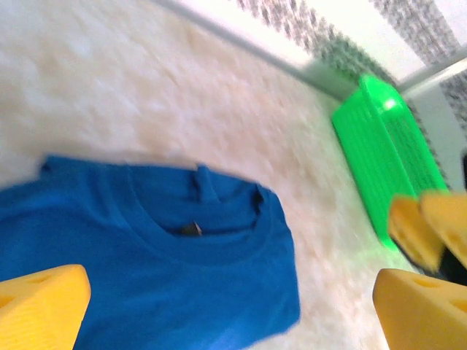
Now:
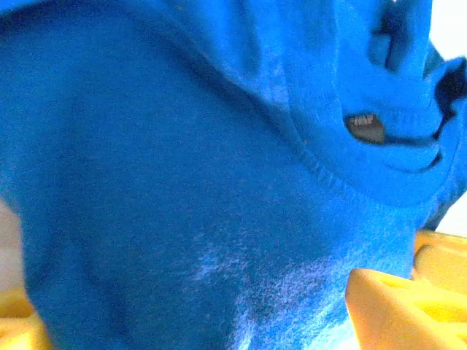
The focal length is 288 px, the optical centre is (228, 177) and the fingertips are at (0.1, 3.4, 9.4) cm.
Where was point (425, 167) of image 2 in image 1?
[235, 241]
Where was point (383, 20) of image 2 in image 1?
[192, 180]
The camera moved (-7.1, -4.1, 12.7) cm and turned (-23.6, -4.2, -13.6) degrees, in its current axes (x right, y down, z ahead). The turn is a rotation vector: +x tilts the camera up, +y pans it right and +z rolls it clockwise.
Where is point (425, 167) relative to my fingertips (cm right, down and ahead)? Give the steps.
Match in image 1: (235, 241)
Lens distortion: small
With the camera's turn undone = (235, 241) rotated by (23.6, 4.2, 13.6) degrees = (255, 124)
Parallax in x = 255 - 425 = -170 px
Pixels from centre = 255 - 228 = 27 px
Depth = (focal length · move right - pixels from centre · move ahead) / parallax = (288 · (-7.1) - 27 · 12.7) / (-170) = (-2044.8 - 342.9) / (-170) = -2387.7 / (-170) = 14.0 cm
Right of the camera = (x - centre x) · depth / focal length = (425 - 228) · 14.0 / 288 = 9.6 cm
Down from the camera = (y - centre y) · depth / focal length = (167 - 177) · 14.0 / 288 = -0.5 cm
Offset = (right, down, depth) - fingertips = (9.6, -0.5, 14.0) - (0.1, 3.4, 9.4) = (9.5, -3.9, 4.6) cm
Between the fingers? no
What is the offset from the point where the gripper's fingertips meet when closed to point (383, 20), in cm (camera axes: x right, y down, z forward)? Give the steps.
Match in image 1: (192, 180)
Lens distortion: small
With the camera's turn undone = (192, 180) rotated by (23.6, 4.2, 13.6) degrees = (226, 49)
Parallax in x = 226 - 383 = -157 px
Pixels from centre = 226 - 228 = -2 px
Depth = (focal length · move right - pixels from centre · move ahead) / parallax = (288 · (-7.1) - (-2) · 12.7) / (-157) = (-2044.8 - (-25.4)) / (-157) = -2019.4 / (-157) = 12.9 cm
Right of the camera ≈ 7.1 cm
Down from the camera ≈ -7.2 cm
Offset = (right, down, depth) - fingertips = (7.1, -7.2, 12.9) - (0.1, 3.4, 9.4) = (7.0, -10.6, 3.5) cm
Between the fingers? no
